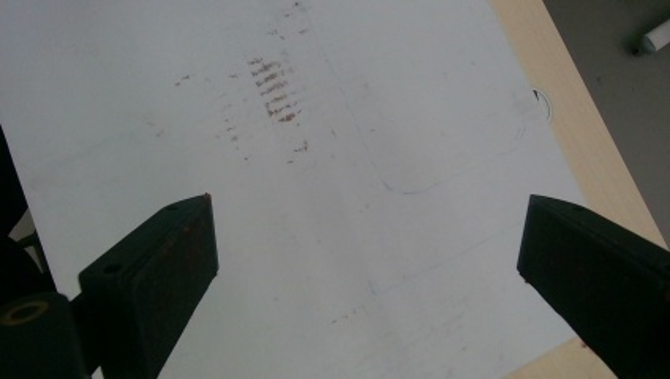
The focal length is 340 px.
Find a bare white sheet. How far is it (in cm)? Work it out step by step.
Location: (331, 198)
Edge pixels: (26, 189), (579, 189)
Apparent span = 579 - 26 = 553 px
Real span: about 54.7 cm
Depth = focal length * real span / apparent span = 340 * 54.7 / 553 = 33.6 cm
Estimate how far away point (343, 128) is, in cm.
34.5
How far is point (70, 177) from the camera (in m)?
0.30
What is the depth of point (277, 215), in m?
0.33
